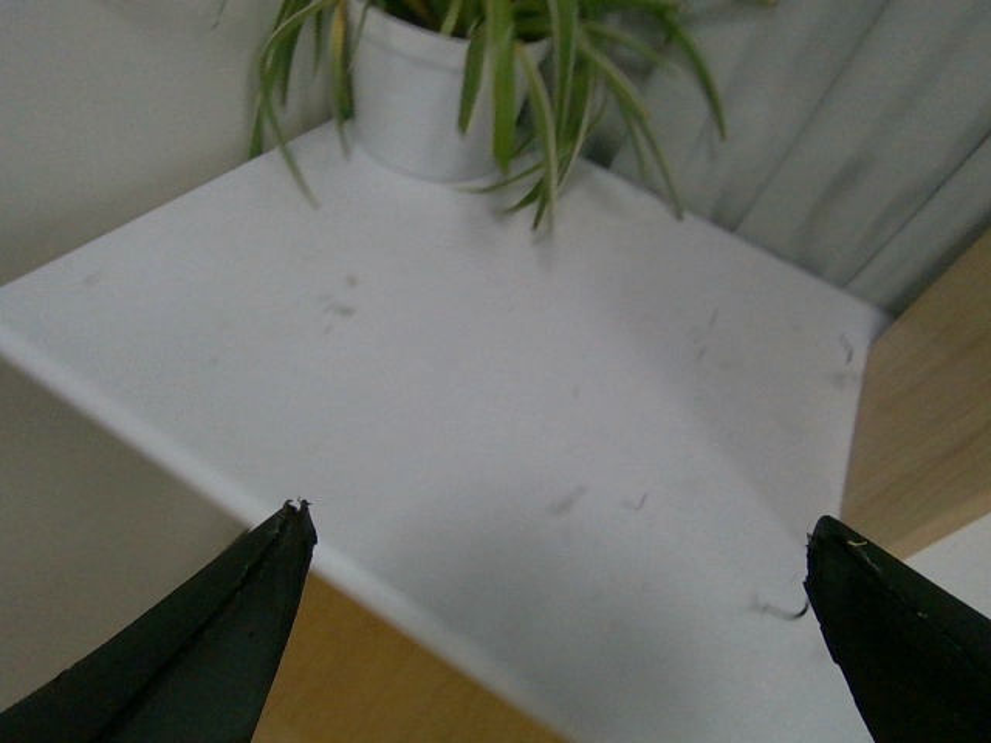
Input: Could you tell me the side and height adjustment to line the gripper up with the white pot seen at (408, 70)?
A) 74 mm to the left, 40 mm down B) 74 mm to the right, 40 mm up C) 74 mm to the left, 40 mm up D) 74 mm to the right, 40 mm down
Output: C
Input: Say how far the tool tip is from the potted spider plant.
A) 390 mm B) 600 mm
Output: A
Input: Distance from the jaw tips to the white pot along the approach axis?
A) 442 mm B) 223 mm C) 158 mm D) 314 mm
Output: A
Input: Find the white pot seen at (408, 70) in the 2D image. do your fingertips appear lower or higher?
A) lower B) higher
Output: A
